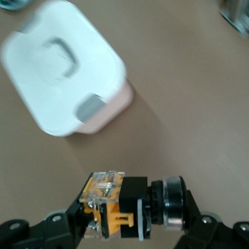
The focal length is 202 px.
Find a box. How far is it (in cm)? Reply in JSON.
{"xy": [62, 68], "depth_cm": 47.3}
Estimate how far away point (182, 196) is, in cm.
12.3
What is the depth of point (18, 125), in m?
0.66
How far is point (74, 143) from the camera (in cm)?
59.5
